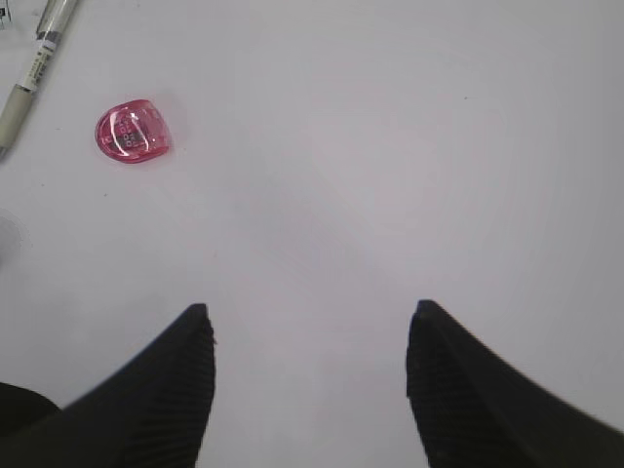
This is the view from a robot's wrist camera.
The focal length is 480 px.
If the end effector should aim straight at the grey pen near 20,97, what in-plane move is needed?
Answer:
175 mm to the left and 16 mm up
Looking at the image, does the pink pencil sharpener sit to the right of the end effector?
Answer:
no
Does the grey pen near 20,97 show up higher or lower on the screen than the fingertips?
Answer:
higher
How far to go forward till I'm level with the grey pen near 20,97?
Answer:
209 mm
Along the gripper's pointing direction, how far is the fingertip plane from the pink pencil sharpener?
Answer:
202 mm
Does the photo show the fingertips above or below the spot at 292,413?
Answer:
above
